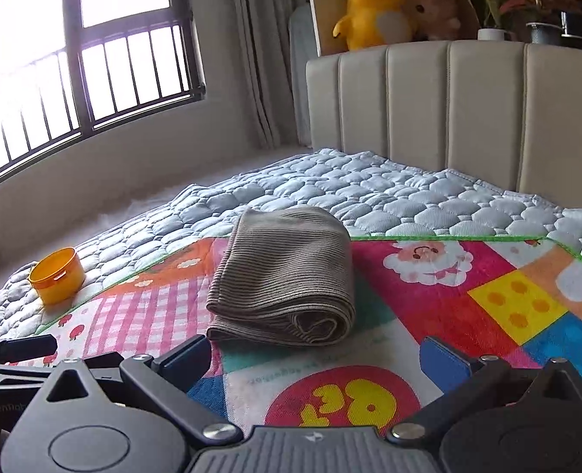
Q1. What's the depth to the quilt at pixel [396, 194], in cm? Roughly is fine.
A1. 62 cm.

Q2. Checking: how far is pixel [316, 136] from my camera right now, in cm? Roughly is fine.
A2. 107 cm.

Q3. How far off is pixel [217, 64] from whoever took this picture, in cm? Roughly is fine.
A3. 155 cm.

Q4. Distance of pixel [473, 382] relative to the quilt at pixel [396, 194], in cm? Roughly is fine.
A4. 59 cm.

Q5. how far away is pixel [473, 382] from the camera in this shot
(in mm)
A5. 67 mm.

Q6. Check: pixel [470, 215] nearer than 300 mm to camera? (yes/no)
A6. No.

